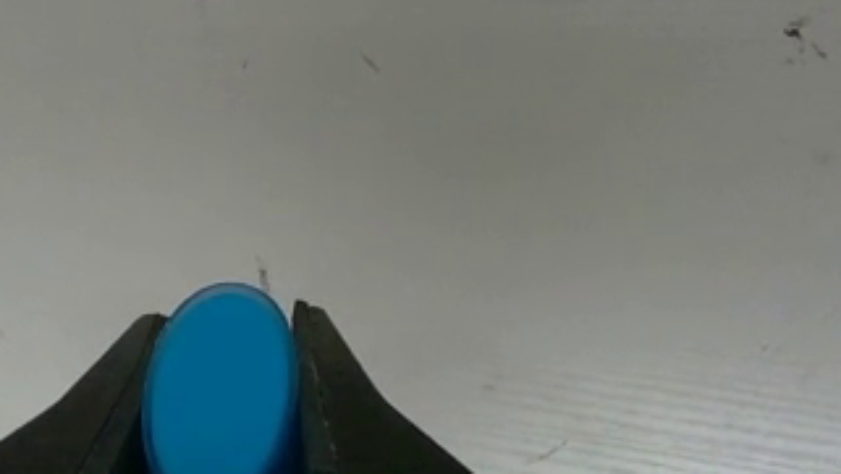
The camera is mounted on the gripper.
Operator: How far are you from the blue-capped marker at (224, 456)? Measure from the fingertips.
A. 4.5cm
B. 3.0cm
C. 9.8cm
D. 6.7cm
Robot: A
